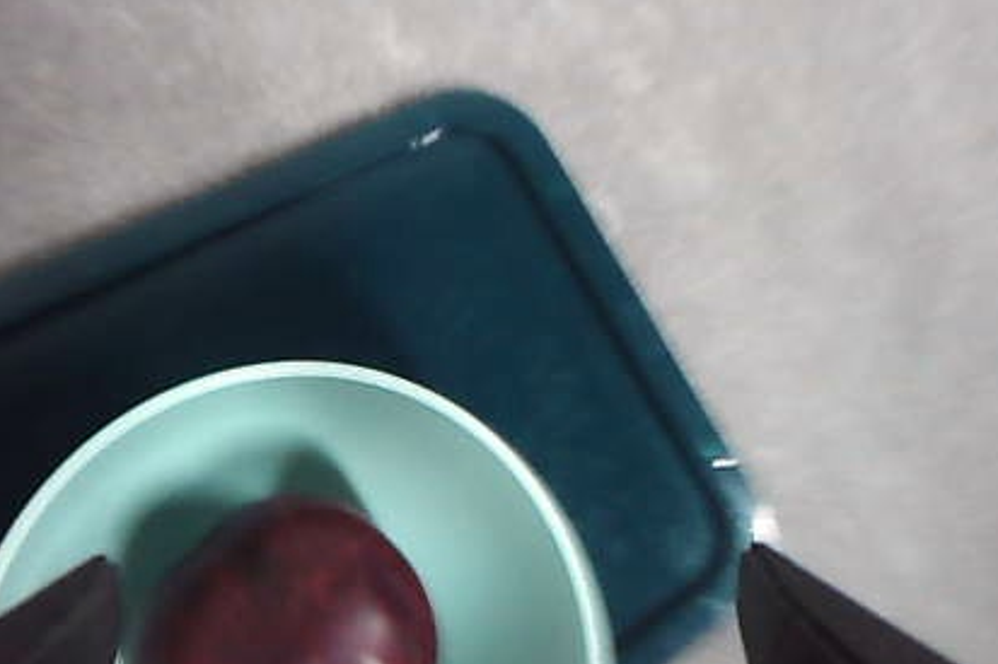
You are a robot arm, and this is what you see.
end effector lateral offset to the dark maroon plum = Left 3.0 centimetres
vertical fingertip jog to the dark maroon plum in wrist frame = Down 6.5 centimetres
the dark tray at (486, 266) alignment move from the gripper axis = Right 1.4 centimetres and down 2.2 centimetres
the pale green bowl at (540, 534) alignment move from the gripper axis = Right 2.1 centimetres and down 5.2 centimetres
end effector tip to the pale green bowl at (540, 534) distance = 11.0 centimetres
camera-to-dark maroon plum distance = 21.3 centimetres
